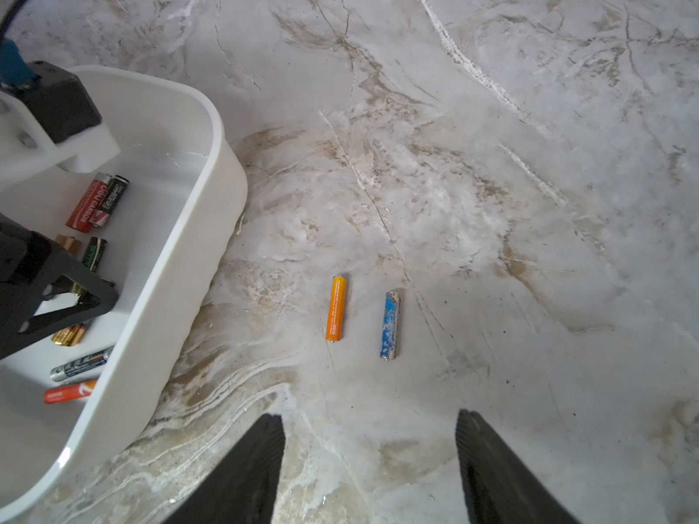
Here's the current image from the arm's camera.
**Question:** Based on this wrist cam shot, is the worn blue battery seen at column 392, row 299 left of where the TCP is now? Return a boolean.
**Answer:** false

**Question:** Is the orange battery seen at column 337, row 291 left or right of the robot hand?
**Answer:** I'd say left.

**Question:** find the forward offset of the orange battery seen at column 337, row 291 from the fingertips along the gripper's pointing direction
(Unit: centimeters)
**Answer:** 11.6 centimeters ahead.

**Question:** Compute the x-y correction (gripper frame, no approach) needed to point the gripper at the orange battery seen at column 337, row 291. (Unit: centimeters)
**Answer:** In the gripper's frame, pointing the fingers straight at the orange battery seen at column 337, row 291 calls for a shift of 2.5 centimeters left and 2.5 centimeters down.

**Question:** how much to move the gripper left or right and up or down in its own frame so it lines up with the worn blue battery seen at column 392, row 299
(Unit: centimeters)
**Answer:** It's 1.4 centimeters right and 2.7 centimeters down in the gripper's frame.

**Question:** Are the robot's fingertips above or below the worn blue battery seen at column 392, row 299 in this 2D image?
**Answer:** In the 2D image, the robot's fingertips are below the worn blue battery seen at column 392, row 299.

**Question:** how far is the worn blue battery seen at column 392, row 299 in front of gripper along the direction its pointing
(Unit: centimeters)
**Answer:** Around 11.1 centimeters to go.

